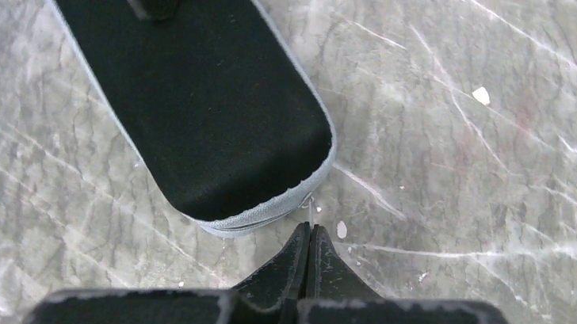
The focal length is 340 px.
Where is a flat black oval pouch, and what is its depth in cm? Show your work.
Location: (207, 111)
Edges: (123, 134), (281, 39)
Size in the image = √((281 - 123)² + (134 - 39)²) = 184 px
Real size ≈ 7.0 cm
Depth = focal length · real size / size in the image = 340 · 7.0 / 184 = 12.9 cm
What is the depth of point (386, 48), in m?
0.188
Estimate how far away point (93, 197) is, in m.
0.168
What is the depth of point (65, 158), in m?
0.170
